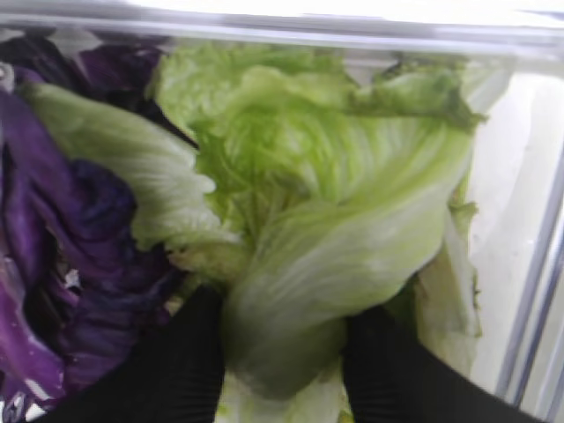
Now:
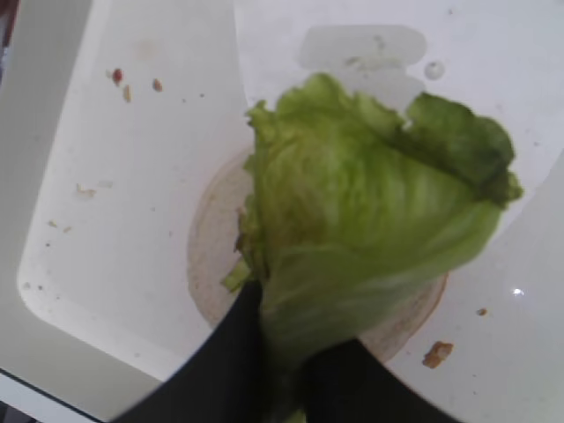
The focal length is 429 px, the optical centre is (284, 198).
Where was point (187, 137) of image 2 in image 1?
out of view
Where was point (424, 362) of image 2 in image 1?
out of view
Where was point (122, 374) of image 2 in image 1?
out of view
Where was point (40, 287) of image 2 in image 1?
out of view
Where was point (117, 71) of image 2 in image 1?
out of view
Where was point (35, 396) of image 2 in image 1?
out of view
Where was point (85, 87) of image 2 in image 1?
out of view
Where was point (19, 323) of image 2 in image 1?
out of view
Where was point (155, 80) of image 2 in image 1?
out of view
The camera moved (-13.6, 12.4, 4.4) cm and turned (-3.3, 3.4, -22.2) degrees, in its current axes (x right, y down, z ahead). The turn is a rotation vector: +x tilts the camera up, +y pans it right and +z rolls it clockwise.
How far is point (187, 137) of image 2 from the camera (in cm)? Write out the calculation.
Same point in image 1: out of view, so can't triangulate
Estimated depth ≈ 16.1 cm
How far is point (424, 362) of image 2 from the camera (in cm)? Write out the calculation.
Same point in image 1: out of view, so can't triangulate
Estimated depth ≈ 17.4 cm
